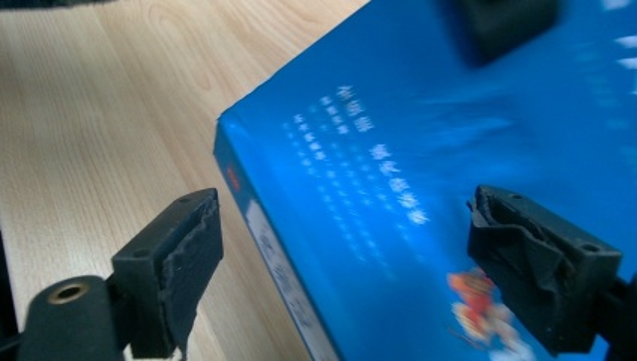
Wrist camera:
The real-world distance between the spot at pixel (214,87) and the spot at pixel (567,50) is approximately 20.2 cm.
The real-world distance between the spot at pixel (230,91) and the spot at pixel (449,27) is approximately 16.6 cm.
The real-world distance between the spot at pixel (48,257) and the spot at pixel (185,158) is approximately 8.0 cm.
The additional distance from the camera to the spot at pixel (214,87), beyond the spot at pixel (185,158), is 3.9 cm.
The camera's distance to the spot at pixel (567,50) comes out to 9.6 cm.
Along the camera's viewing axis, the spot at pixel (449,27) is 10.5 cm out.
